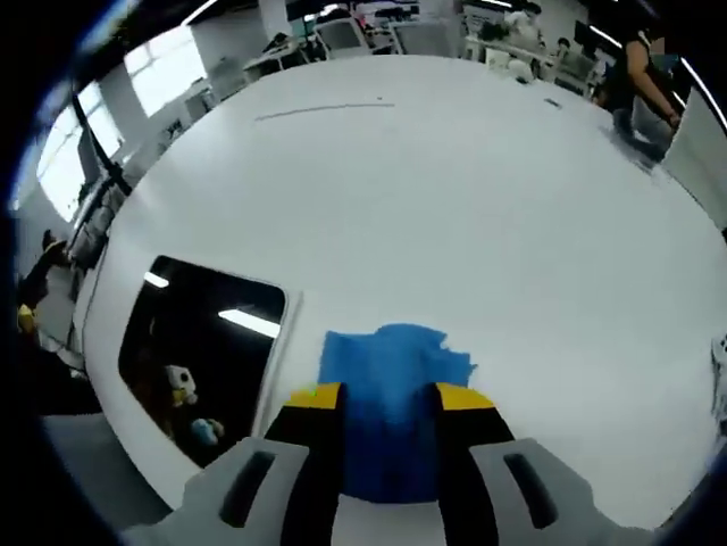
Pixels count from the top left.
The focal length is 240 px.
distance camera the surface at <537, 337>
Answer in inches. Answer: 5.1 in.
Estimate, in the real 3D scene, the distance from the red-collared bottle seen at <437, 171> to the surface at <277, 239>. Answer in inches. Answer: I don't see the red-collared bottle anywhere in the frame.
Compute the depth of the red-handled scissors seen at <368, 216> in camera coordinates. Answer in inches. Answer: I can't find the red-handled scissors in this picture.
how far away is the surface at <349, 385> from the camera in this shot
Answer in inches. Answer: The surface at <349, 385> sits about 4.4 in away.
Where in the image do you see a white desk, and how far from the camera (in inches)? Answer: <453, 216>, 7.2 in
